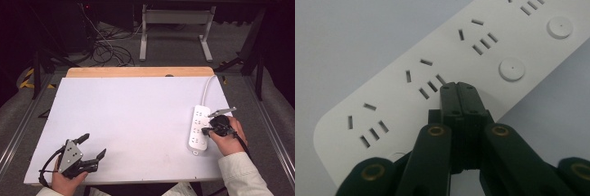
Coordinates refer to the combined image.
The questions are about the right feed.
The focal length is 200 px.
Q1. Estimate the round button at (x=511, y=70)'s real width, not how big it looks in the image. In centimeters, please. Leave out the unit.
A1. 1.4

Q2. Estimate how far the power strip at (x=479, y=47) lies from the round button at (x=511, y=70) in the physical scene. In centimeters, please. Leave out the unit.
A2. 2.3

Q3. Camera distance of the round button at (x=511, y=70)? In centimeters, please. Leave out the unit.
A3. 11.3

